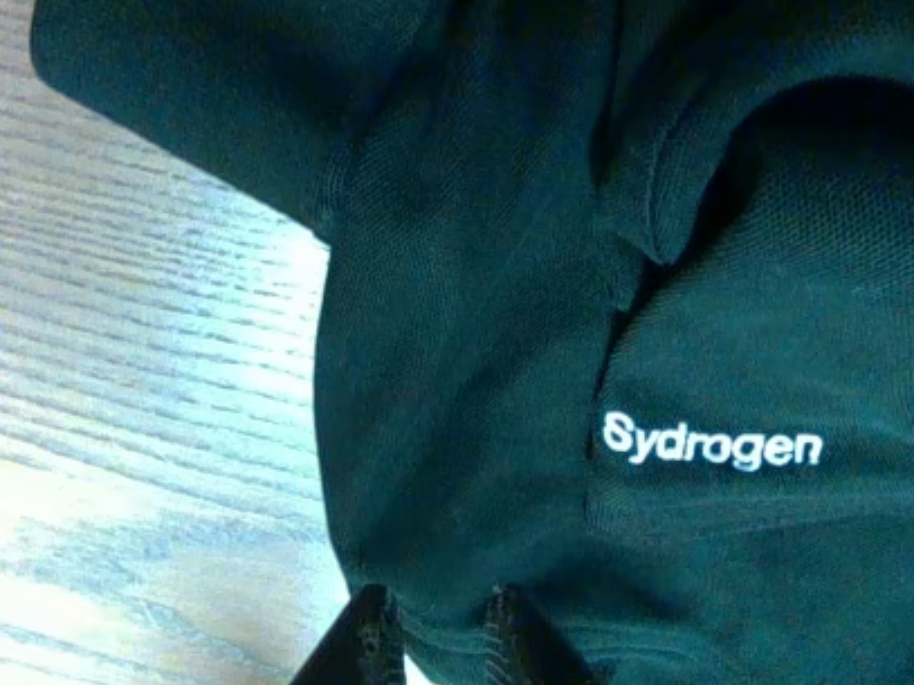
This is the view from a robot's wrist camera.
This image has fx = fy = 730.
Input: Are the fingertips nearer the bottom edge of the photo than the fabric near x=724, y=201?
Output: Yes.
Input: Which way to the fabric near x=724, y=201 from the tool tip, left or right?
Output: From what I can see, right.
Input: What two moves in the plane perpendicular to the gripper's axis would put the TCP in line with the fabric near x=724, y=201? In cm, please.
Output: Move 4.9 cm right and 4.2 cm up.
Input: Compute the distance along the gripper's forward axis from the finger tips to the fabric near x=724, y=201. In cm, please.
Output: It's 5.3 cm.
